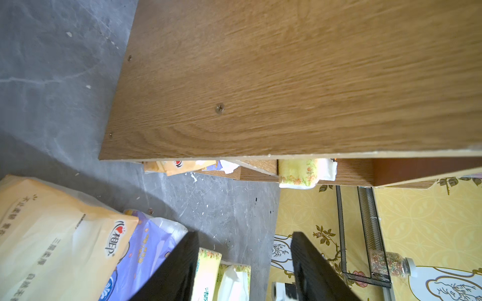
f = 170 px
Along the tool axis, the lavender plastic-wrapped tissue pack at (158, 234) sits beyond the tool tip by 0.074 m.
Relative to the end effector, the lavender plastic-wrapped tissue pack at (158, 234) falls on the left.
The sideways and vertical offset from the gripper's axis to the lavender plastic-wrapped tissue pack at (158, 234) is 0.101 m left and 0.093 m down.
